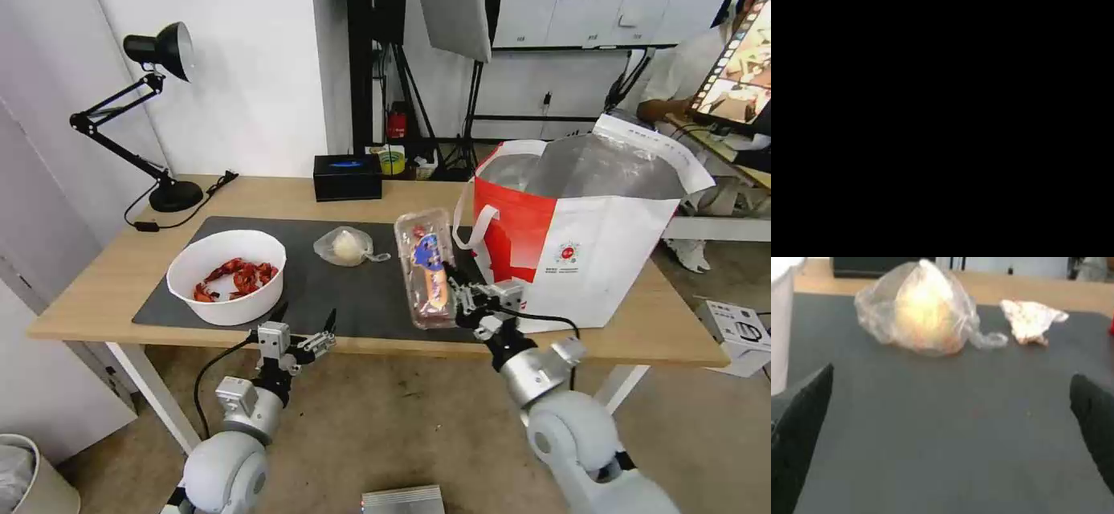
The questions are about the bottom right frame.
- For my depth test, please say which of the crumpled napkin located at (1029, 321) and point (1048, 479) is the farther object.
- The crumpled napkin located at (1029, 321).
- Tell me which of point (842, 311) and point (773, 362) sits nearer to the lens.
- Point (773, 362).
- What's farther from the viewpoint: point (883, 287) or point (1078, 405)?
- Point (883, 287).
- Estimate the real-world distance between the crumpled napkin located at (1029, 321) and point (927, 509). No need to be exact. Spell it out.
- Twenty-eight centimetres.
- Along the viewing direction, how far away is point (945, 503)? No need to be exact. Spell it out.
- Nineteen centimetres.
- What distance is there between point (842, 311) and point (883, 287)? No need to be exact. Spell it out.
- Ten centimetres.
